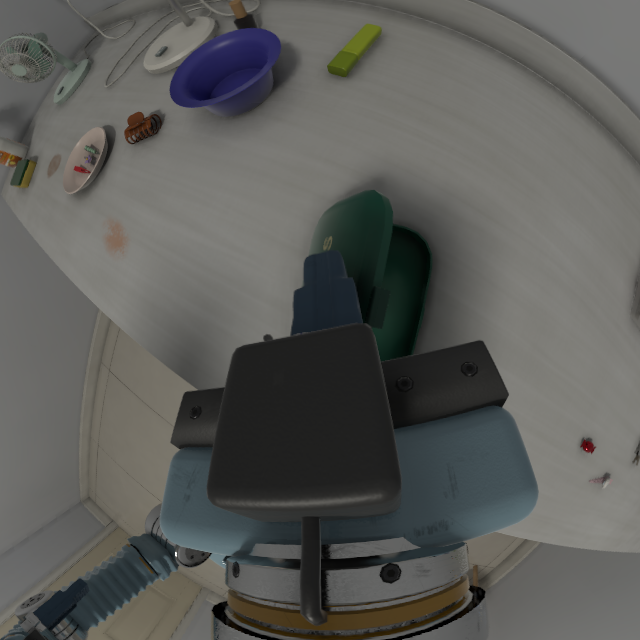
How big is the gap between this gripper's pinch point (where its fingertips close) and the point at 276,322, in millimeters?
124

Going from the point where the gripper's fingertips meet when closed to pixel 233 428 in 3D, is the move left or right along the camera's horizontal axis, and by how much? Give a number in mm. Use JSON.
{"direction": "left", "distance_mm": 19}

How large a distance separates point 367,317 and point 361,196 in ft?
0.256

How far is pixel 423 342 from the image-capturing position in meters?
0.249

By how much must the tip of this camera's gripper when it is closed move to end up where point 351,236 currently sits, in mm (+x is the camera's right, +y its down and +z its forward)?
(15, -25, 12)

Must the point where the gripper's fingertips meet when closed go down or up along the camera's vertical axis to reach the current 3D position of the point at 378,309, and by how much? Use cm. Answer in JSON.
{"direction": "down", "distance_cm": 2.1}

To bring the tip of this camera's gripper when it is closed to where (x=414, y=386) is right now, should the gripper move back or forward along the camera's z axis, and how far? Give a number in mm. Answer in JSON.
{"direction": "back", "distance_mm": 90}

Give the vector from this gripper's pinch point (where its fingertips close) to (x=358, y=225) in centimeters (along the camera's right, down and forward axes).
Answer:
(1.9, -3.1, 0.6)

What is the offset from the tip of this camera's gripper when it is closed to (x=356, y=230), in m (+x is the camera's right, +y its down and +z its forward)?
(0.018, -0.028, 0.008)

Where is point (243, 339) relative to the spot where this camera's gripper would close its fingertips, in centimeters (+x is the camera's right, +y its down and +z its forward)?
(-8.1, 4.6, 11.8)

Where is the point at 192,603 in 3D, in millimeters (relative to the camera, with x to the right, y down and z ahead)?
(-902, 2006, 1098)

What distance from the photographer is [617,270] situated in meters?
0.204

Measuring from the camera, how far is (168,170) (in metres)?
0.277

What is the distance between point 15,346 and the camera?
639mm

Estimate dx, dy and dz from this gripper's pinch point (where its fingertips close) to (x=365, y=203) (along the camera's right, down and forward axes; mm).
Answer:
(23, -44, 2)

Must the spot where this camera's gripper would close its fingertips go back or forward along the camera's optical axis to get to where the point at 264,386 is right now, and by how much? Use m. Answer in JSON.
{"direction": "back", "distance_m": 0.106}

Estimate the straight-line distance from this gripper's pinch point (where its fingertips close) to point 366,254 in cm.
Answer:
2.4

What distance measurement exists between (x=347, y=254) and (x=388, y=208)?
0.038 metres

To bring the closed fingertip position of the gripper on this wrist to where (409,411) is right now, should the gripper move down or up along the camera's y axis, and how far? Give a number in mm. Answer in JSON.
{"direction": "down", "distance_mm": 48}

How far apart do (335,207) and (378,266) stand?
74 millimetres
